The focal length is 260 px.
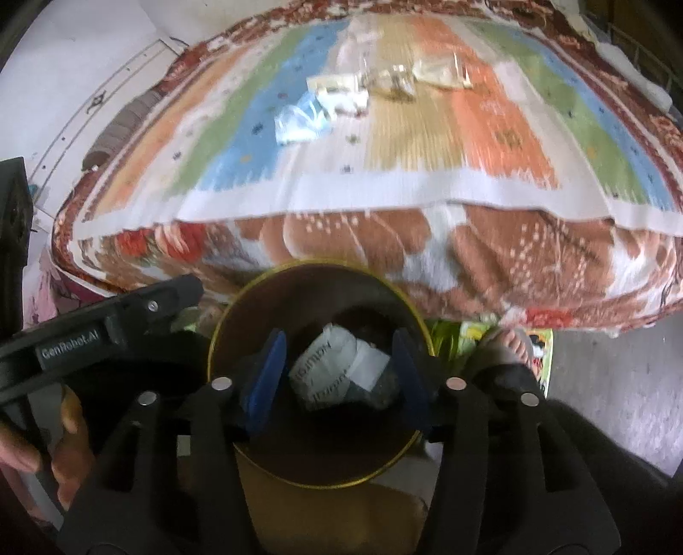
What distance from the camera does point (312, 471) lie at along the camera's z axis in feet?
0.704

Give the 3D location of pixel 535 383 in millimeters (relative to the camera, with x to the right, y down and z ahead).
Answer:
(253, 146, 243)

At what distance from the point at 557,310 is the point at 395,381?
25.7cm

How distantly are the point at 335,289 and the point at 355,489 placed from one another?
0.255m

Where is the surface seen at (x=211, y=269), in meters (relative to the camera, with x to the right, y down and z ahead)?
(-0.174, -0.002, 0.329)

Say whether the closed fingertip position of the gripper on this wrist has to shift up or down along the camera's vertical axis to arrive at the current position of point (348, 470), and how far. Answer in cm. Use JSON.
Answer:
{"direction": "down", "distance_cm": 16.4}

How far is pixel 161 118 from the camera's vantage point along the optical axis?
53.7 cm

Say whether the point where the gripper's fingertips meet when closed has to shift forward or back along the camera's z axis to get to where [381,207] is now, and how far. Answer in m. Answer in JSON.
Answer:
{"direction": "forward", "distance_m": 0.098}

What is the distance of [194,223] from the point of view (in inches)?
11.22

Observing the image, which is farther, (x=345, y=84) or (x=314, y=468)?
(x=345, y=84)

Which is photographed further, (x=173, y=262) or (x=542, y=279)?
(x=173, y=262)

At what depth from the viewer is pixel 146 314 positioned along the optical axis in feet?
0.346

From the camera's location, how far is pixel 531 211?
19.0 cm

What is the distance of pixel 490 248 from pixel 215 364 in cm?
31.6

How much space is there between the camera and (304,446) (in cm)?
27.9

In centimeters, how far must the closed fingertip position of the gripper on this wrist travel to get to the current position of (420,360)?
4.5

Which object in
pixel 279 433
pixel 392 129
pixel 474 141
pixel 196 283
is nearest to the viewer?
pixel 196 283

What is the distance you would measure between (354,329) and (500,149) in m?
0.350

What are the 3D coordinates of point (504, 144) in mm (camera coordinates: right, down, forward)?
(190, -144, 231)

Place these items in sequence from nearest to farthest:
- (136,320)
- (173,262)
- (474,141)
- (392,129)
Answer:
1. (136,320)
2. (474,141)
3. (392,129)
4. (173,262)

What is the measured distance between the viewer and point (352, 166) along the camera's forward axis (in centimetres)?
24.9

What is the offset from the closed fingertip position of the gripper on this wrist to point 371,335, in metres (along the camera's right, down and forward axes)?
(0.053, 0.071, 0.292)

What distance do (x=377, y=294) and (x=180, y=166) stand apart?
0.370 meters

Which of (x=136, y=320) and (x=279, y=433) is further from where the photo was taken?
(x=279, y=433)

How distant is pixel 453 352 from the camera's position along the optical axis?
1.517 feet

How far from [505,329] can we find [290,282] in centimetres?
38.3

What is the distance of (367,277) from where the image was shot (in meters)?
0.265
